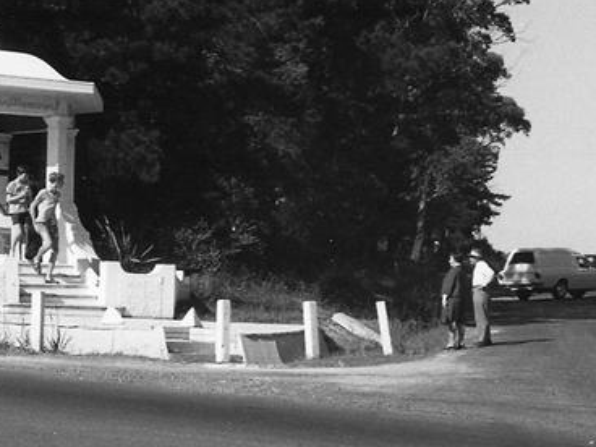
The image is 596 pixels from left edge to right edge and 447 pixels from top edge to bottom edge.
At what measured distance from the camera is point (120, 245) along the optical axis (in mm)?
27442

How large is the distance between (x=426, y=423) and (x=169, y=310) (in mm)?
11178

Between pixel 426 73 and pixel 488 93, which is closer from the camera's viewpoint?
pixel 426 73

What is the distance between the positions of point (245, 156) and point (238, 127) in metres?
0.76

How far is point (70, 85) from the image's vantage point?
80.4 ft

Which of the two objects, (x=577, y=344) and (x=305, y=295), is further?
(x=305, y=295)

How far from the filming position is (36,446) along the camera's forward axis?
988 cm

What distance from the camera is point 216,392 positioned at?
14.8 metres

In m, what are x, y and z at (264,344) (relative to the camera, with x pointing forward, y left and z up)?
(19.19, 0.48, -1.75)

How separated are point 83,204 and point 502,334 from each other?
34.5ft

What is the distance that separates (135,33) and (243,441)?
2145cm

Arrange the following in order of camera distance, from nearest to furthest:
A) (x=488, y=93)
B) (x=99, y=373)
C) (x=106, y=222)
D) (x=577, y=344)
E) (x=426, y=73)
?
(x=99, y=373)
(x=577, y=344)
(x=106, y=222)
(x=426, y=73)
(x=488, y=93)

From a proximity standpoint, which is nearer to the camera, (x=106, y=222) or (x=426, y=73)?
(x=106, y=222)

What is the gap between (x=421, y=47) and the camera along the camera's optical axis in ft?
124

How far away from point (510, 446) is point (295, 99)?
870 inches

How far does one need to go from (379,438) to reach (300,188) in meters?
24.8

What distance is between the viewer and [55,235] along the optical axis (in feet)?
78.2

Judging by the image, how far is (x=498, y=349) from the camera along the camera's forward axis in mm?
21661

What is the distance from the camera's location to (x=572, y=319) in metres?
32.1

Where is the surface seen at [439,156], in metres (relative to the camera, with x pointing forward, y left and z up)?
(45.52, -4.87, 2.31)

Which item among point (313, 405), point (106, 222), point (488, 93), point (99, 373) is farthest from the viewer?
point (488, 93)

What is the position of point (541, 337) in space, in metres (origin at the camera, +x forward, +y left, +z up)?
(24.63, -4.52, -2.12)

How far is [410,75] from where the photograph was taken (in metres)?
36.3
